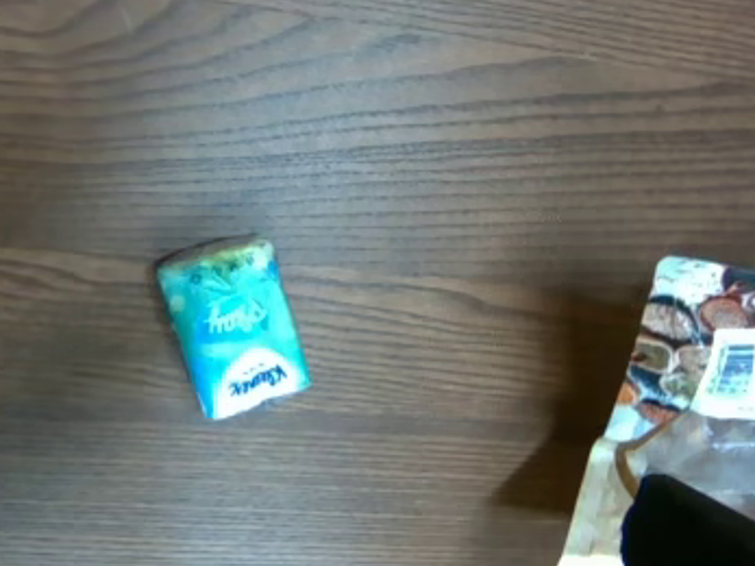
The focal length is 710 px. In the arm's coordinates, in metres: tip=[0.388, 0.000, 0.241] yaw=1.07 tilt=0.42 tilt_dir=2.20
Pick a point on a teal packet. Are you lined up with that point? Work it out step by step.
Teal packet: pixel (223, 288)
Where the gripper would land: (190, 295)
Gap right in the image: about 0.014 m
Gap up in the image: about 0.003 m
Image right, in the arm's axes = (cos(yaw), sin(yaw)) = (cos(1.07), sin(1.07)) = (0.480, 0.877)
Image up, in the arm's axes = (-sin(yaw), cos(yaw)) = (-0.877, 0.480)
Move = gap right * image right + gap up * image up = 0.014 * (0.480, 0.877) + 0.003 * (-0.877, 0.480) = (0.004, 0.014) m
New position = tip + move = (0.388, 0.000) + (0.004, 0.014) = (0.392, 0.014) m
Distance to move = sqrt(0.004^2 + 0.014^2) = 0.015 m
Lined up (within 0.02 m)? 0.015 < 0.02, so yes
